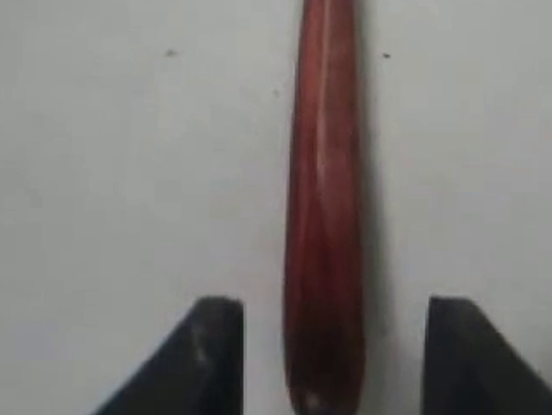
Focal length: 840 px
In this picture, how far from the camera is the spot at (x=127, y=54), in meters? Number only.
0.142
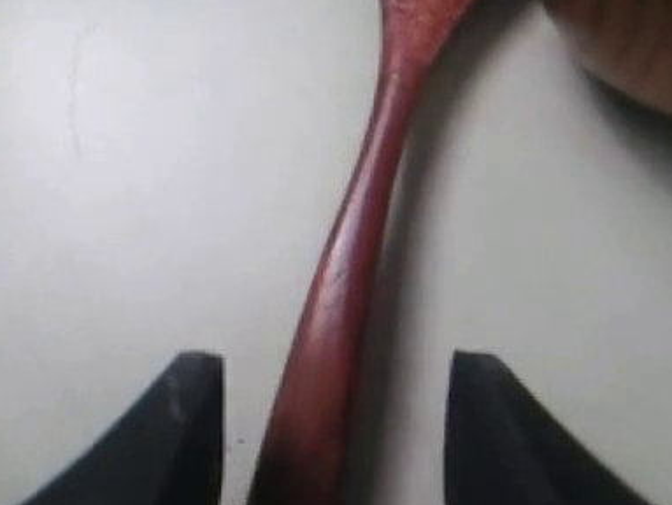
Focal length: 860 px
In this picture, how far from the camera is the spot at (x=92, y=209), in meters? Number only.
0.163
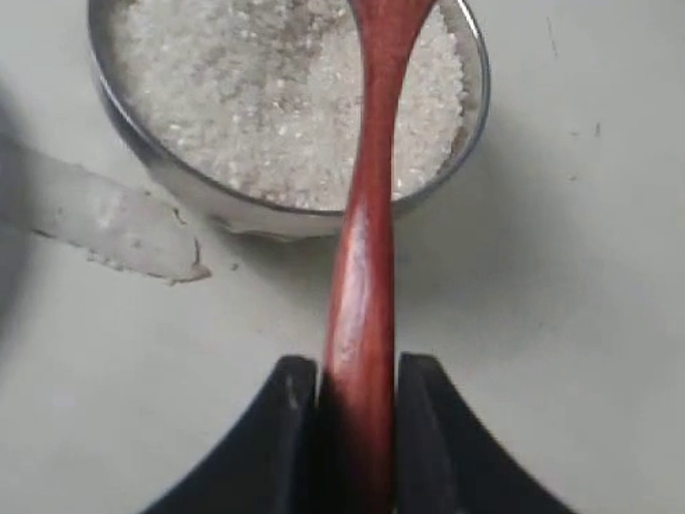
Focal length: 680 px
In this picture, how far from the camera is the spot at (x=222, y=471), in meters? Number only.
0.081
